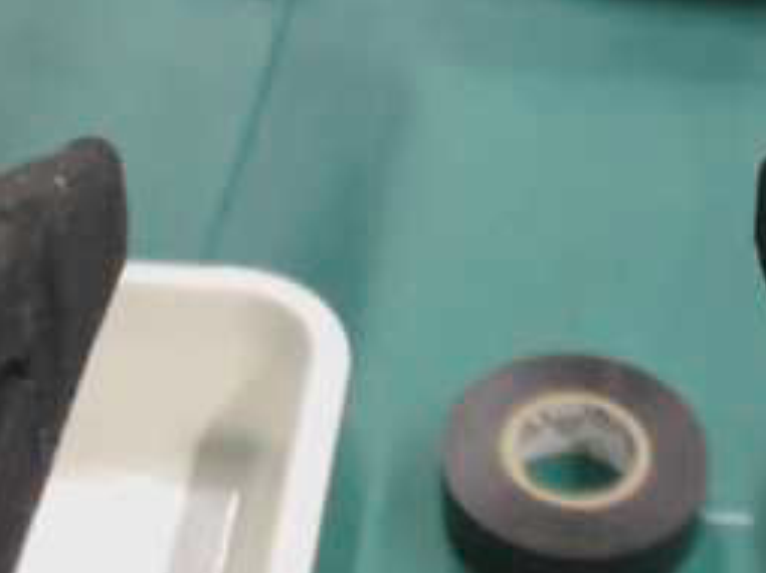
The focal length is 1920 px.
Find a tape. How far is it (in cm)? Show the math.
Pixel: (547, 538)
Opposite edges: (444, 479), (704, 479)
Size in the image = 704 − 444 = 260 px
Actual size ≈ 6.4 cm
Depth = focal length × actual size / size in the image = 1920 × 6.4 / 260 = 47.3 cm
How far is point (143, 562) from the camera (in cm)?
48.0
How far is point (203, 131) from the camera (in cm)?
62.8
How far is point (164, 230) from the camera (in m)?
0.589
